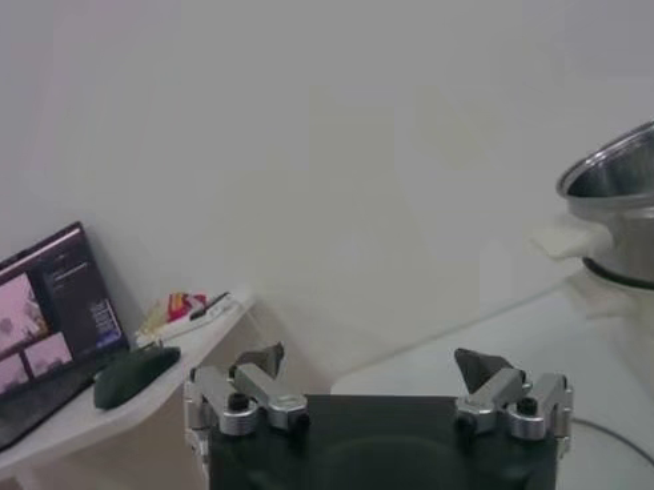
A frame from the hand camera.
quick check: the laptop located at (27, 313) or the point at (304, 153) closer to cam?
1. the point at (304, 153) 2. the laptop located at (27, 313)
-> 1. the point at (304, 153)
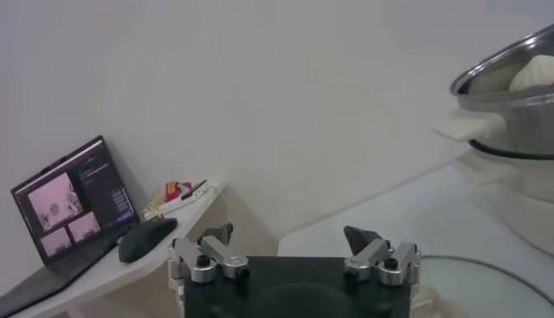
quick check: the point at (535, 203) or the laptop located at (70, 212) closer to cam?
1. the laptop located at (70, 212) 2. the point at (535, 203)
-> 2. the point at (535, 203)
